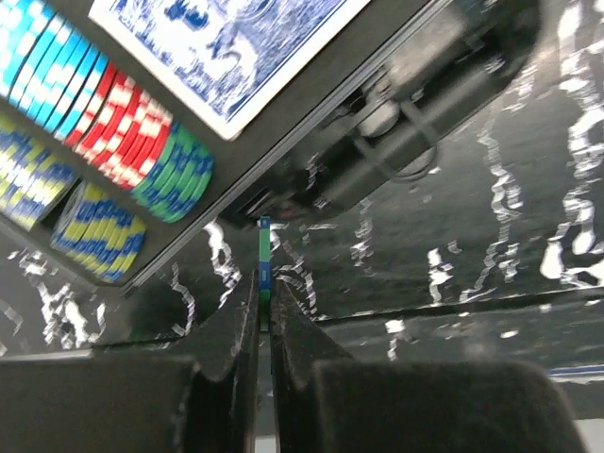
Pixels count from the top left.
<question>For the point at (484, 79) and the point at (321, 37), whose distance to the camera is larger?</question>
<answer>point at (484, 79)</answer>
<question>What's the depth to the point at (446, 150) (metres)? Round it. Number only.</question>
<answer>0.22</answer>
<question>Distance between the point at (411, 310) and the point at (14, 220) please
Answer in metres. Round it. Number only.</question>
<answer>0.24</answer>
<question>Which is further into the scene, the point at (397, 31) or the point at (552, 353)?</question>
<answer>point at (552, 353)</answer>
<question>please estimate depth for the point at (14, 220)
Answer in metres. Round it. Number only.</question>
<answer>0.18</answer>
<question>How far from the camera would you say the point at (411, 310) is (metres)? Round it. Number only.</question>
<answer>0.28</answer>
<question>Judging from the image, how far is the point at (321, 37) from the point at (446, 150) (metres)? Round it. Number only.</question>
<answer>0.11</answer>
